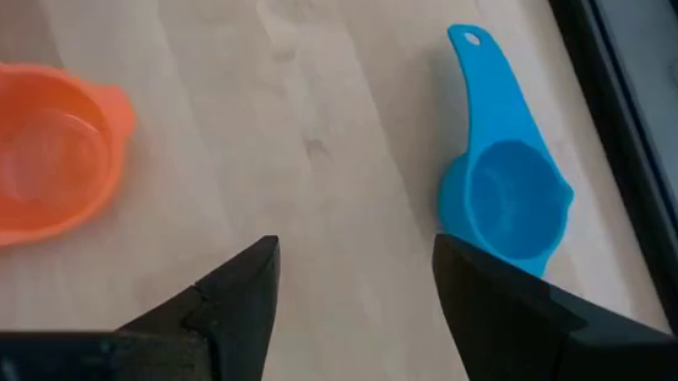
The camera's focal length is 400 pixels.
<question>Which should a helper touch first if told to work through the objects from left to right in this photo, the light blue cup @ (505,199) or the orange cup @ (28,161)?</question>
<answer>the orange cup</answer>
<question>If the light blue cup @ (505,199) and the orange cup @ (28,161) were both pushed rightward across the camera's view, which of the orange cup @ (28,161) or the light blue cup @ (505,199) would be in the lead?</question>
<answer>the light blue cup</answer>
